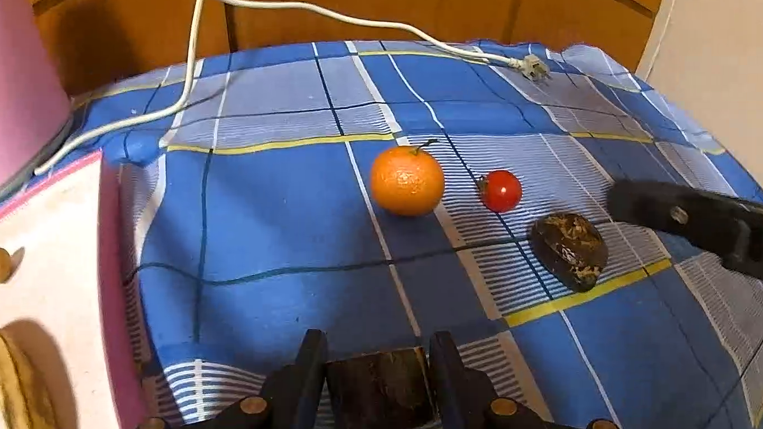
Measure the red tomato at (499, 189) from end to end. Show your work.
Real size ~ 2.6 cm
Edges: (493, 170), (507, 212)
Size in the image = sqrt((507 - 493)**2 + (212 - 170)**2) = 44 px
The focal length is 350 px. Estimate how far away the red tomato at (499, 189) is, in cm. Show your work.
Depth = focal length * real size / size in the image = 350 * 2.6 / 44 = 20.7 cm
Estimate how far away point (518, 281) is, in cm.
17.1
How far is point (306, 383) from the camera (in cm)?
8.8
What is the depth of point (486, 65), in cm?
36.1
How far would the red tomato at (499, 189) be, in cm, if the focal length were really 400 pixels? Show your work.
Depth = focal length * real size / size in the image = 400 * 2.6 / 44 = 23.6 cm
